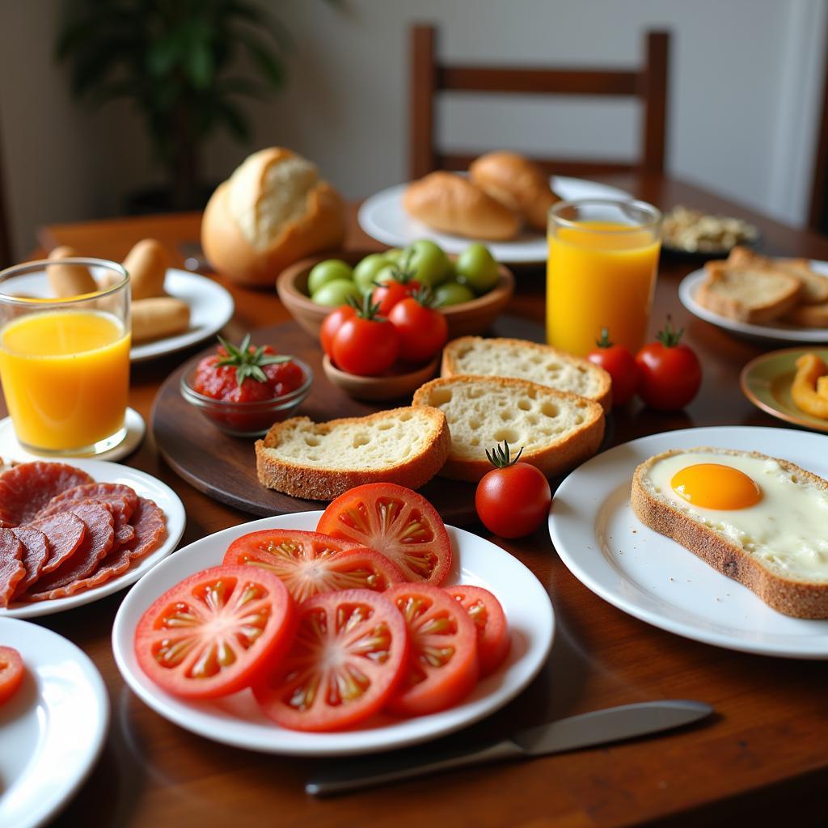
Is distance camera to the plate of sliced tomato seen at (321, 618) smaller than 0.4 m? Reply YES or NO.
NO
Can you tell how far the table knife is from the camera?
Around 0.688 m.
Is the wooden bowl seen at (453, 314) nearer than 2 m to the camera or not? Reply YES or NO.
YES
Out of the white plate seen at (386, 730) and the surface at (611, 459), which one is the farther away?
The surface at (611, 459) is deeper.
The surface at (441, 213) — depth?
It's about 1.318 m away.
